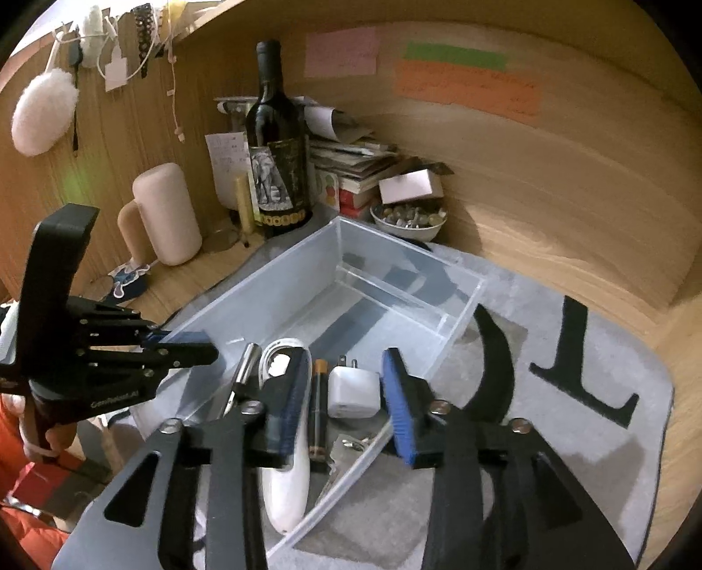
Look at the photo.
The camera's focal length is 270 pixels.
Question: Depth reading at the surface at (x=193, y=237)? Use a full sentence.
Answer: The surface at (x=193, y=237) is at a depth of 0.366 meters.

Question: Can you see whether the surface at (x=226, y=159) or the surface at (x=128, y=165) is farther from the camera? Use a full sentence.
Answer: Comparing the surface at (x=226, y=159) with the surface at (x=128, y=165), the object at greater depth is the surface at (x=226, y=159).

Question: Hey, which is nearer the camera, the surface at (x=415, y=230) or the surface at (x=488, y=335)? Use a full sentence.
Answer: Of the surface at (x=415, y=230) and the surface at (x=488, y=335), the shallower in depth is the surface at (x=488, y=335).

Question: The surface at (x=454, y=277) is it farther from camera than the surface at (x=346, y=135)?
Answer: no

Question: What's the length of the vector from the surface at (x=128, y=165) to the surface at (x=346, y=135)? Use a full sentence.
Answer: The vector from the surface at (x=128, y=165) to the surface at (x=346, y=135) has a length of 0.335 meters.

